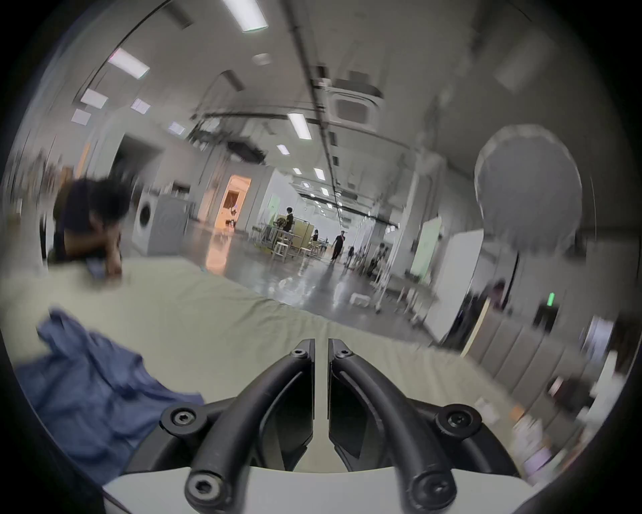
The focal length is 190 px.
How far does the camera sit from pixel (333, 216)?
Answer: About 749.6 cm.
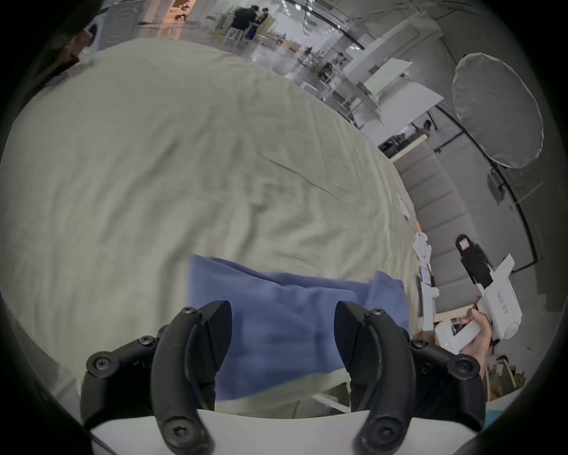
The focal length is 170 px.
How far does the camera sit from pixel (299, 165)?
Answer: About 33.3 cm.
